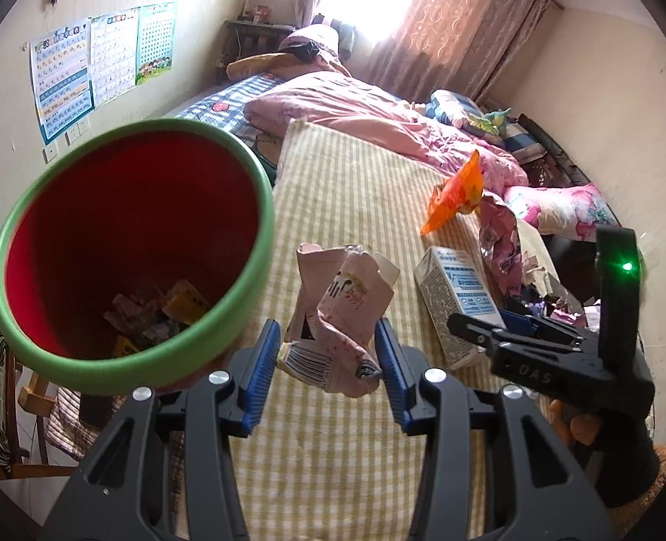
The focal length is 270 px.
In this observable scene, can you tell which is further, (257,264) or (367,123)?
(367,123)

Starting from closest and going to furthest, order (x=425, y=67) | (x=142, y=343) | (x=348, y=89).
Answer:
(x=142, y=343) < (x=348, y=89) < (x=425, y=67)

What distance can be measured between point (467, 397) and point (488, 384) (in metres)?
0.20

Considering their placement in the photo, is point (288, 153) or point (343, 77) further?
point (343, 77)

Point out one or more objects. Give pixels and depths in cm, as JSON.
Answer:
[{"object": "bin", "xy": [124, 255], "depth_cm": 25.6}, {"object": "crumpled pink wrapper", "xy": [339, 319], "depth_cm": 12.9}, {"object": "bed", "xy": [356, 189], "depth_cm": 31.0}]

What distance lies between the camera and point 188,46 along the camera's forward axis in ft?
4.37

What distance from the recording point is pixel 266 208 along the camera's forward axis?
0.594 feet

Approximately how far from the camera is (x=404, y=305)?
23.8cm

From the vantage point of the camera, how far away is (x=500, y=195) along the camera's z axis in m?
1.17

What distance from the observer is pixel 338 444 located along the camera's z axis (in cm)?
15.4

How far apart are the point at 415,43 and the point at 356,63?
64.6cm

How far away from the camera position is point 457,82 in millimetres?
2043

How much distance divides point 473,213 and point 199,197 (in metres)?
0.40

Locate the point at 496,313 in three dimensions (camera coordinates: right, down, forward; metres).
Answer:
(0.146, 0.040, 0.206)

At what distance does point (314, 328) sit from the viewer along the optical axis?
125mm

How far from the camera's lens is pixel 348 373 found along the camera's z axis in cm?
12.2

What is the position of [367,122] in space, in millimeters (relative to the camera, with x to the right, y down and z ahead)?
(131, -543, 876)

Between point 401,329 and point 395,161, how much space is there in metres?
0.28
